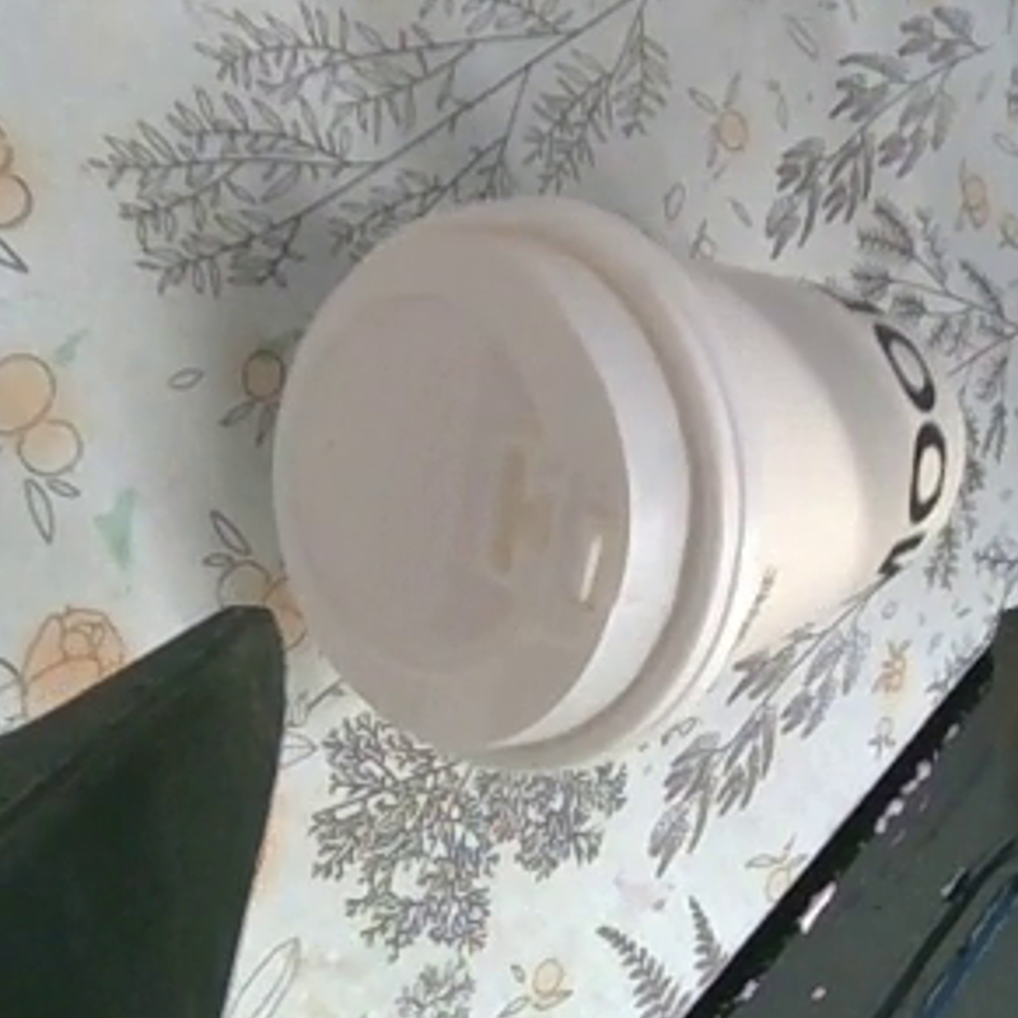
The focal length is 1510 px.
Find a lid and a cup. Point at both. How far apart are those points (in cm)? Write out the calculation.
Lid: pixel (477, 421), depth ≈ 20.7 cm
Cup: pixel (620, 446), depth ≈ 19.6 cm
Offset in the image plane ≈ 2.0 cm
Depth offset = 20.7 - 19.6 = 1.1 cm
Straight-line distance = √(offset in the image plane² + depth offset²) = √(2.0² + 1.1²) = 2.3 cm
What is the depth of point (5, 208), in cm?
22.7
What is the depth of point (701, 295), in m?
0.209
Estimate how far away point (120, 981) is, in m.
0.103
